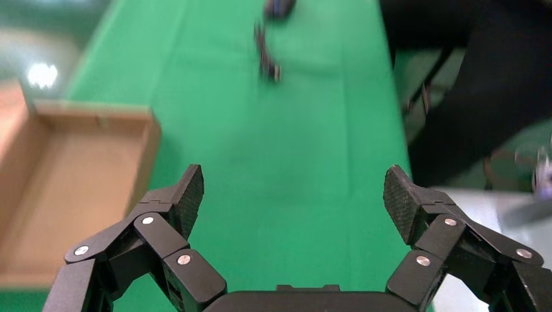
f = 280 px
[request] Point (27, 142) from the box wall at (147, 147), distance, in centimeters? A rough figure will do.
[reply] The estimated distance from the box wall at (147, 147) to point (27, 142) is 17 centimeters.
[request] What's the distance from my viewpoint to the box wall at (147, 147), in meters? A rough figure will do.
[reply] The box wall at (147, 147) has a depth from the camera of 0.40 meters.
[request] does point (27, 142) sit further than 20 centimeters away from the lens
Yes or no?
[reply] yes
